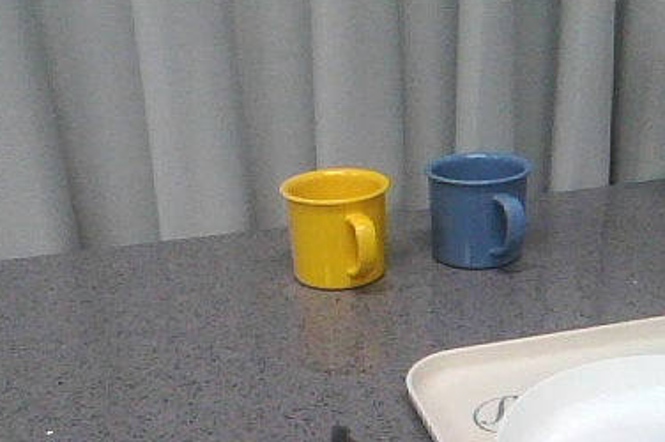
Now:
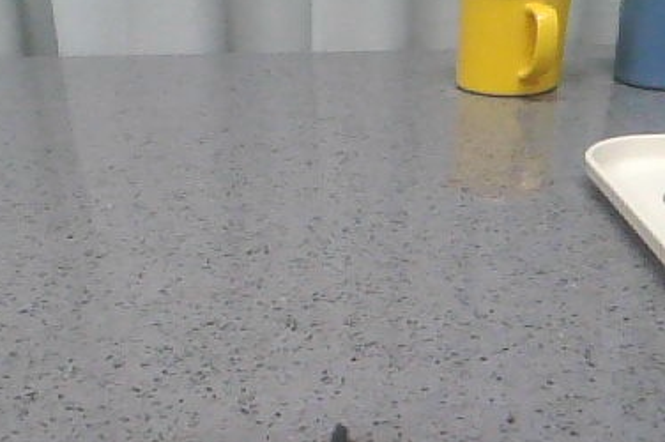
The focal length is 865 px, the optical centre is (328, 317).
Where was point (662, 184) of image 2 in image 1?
[473, 398]
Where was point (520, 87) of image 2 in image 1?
[352, 281]
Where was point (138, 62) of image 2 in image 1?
out of view
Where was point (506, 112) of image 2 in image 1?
[341, 309]
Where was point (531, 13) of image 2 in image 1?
[351, 224]
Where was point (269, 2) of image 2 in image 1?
[116, 200]
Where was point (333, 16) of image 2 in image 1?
[178, 209]
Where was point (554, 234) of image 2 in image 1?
out of view
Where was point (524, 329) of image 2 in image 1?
out of view
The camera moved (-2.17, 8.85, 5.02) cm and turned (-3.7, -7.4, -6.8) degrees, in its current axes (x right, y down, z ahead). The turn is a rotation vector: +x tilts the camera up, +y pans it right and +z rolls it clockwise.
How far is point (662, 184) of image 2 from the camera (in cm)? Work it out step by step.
In image 1: (473, 398)
Lens distortion: small
With the camera's turn undone = (473, 398) rotated by (3.7, 7.4, 6.8) degrees = (582, 367)
Shift in y = 367 - 184 = 183 px
Pixels from centre = 367 - 317 = 50 px
Depth = (focal length * move down - pixels from centre * move ahead) / shift = (865 * 8.85 - 50 * 5.02) / 183 = (7655.25 - 251) / 183 = 7404.25 / 183 = 40.5 cm
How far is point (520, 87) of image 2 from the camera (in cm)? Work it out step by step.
In image 1: (352, 281)
Lens distortion: small
With the camera's turn undone = (352, 281) rotated by (3.7, 7.4, 6.8) degrees = (473, 234)
Shift in y = 234 - 87 = 147 px
Pixels from centre = 234 - 317 = -83 px
Depth = (focal length * move down - pixels from centre * move ahead) / shift = (865 * 8.85 - (-83) * 5.02) / 147 = (7655.25 - (-416.66)) / 147 = 8071.91 / 147 = 54.9 cm
